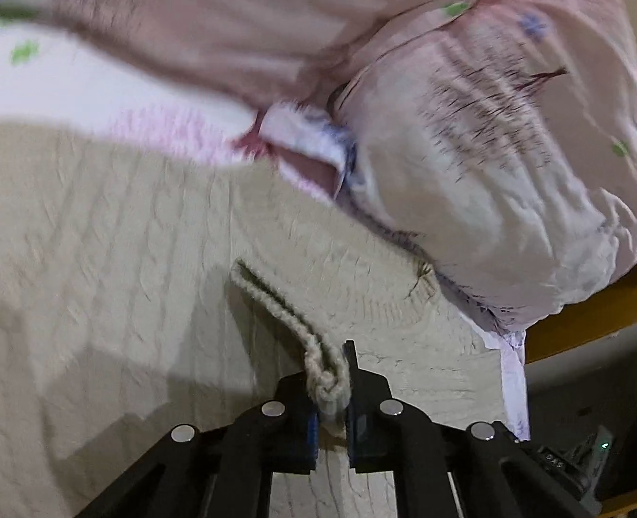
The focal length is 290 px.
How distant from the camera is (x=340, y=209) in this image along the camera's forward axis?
235 mm

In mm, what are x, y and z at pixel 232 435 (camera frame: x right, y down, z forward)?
(-23, 46, 64)

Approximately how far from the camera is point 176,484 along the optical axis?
4.5 cm

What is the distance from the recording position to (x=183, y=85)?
166 millimetres

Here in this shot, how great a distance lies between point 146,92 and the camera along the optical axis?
143 millimetres

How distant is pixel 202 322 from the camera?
116 mm

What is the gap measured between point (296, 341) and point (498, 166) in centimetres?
19.2

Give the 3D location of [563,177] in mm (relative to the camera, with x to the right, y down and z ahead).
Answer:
(212, -76, 182)

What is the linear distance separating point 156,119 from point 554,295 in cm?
44.8

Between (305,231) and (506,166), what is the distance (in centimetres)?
16.2

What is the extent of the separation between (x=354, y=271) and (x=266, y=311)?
8.6 centimetres

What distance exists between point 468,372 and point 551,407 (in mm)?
3312

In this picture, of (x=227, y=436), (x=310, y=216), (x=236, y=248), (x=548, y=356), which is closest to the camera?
(x=227, y=436)

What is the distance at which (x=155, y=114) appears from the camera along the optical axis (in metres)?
0.14

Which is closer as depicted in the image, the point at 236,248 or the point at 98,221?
the point at 98,221

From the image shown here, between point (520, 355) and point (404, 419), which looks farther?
point (520, 355)

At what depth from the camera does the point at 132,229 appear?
0.358 ft

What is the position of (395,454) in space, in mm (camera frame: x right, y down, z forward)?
(20, 51, 62)

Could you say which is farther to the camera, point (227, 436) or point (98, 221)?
point (98, 221)

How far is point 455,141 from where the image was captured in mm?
186

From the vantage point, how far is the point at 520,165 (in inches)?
7.17

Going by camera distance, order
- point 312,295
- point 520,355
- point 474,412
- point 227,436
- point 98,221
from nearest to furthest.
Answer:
1. point 227,436
2. point 98,221
3. point 312,295
4. point 474,412
5. point 520,355

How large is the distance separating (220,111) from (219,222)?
0.323 ft
